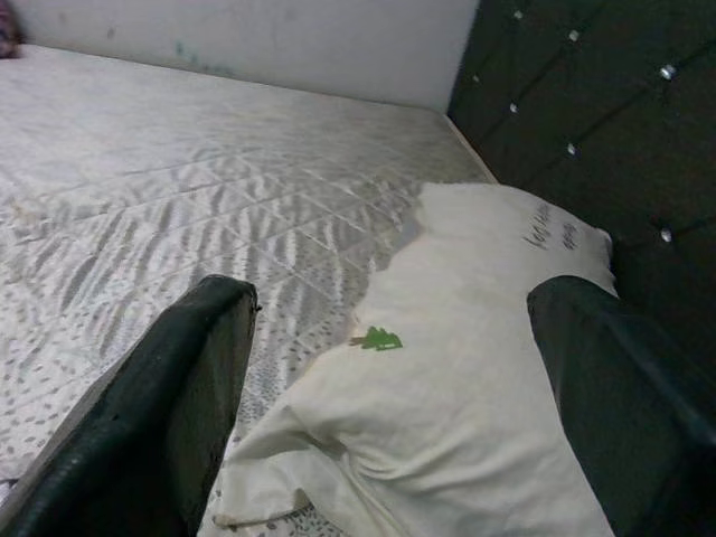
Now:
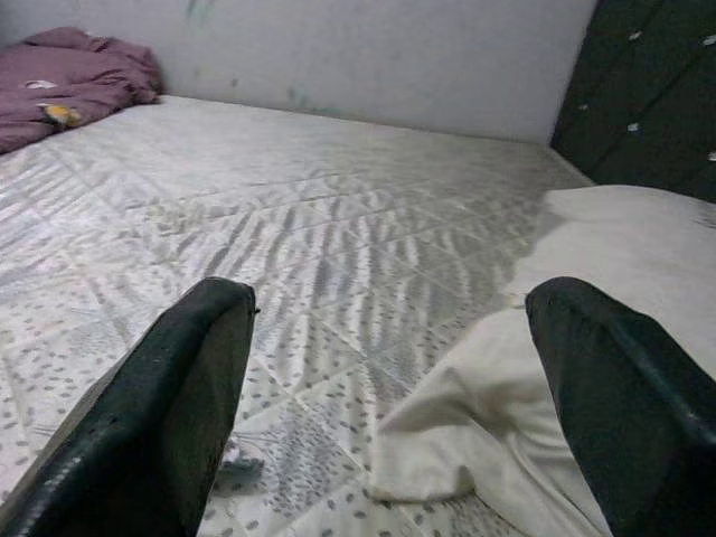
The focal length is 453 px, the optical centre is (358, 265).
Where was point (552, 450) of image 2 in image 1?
[373, 471]
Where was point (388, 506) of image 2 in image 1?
[234, 529]
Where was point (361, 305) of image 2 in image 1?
hidden
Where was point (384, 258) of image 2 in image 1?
[262, 260]
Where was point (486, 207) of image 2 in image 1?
[373, 190]
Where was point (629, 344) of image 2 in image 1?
on the gripper
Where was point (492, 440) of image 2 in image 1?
[329, 461]
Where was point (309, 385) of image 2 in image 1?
hidden
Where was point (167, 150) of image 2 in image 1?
[27, 127]
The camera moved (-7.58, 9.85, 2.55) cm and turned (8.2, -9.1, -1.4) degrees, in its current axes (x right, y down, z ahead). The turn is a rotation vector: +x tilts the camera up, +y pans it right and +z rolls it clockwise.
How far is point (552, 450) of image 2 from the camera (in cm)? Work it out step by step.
Same point in image 1: (373, 471)
Lens distortion: small
Corrected for the turn = (373, 471) rotated by (-8.2, 9.1, 1.4) degrees = (444, 561)
Shift in y = 561 - 450 = 111 px
Pixels from centre = 561 - 265 = 296 px
Depth = (focal length * move down - pixels from centre * move ahead) / shift = (453 * 9.85 - 296 * 2.55) / 111 = (4462.05 - 754.8) / 111 = 3707.25 / 111 = 33.4 cm
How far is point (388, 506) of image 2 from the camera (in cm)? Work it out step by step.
Same point in image 1: (234, 529)
Lens distortion: small
Corrected for the turn = (234, 529) rotated by (-8.2, 9.1, 1.4) degrees = (293, 611)
Shift in y = 611 - 506 = 105 px
Pixels from centre = 611 - 265 = 346 px
Depth = (focal length * move down - pixels from centre * move ahead) / shift = (453 * 9.85 - 346 * 2.55) / 105 = (4462.05 - 882.3) / 105 = 3579.75 / 105 = 34.1 cm
